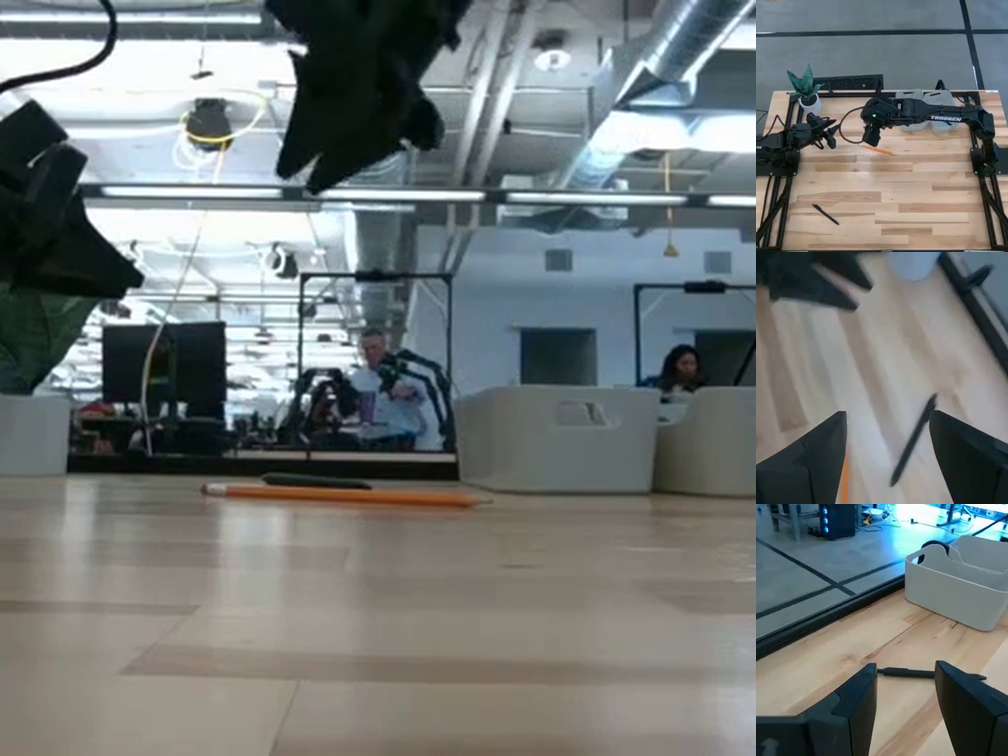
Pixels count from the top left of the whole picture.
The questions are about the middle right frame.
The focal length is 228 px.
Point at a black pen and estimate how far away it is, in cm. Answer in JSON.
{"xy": [914, 438], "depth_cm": 31.8}
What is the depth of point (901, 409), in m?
0.335
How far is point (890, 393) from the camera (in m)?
0.343
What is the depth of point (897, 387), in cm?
34.7
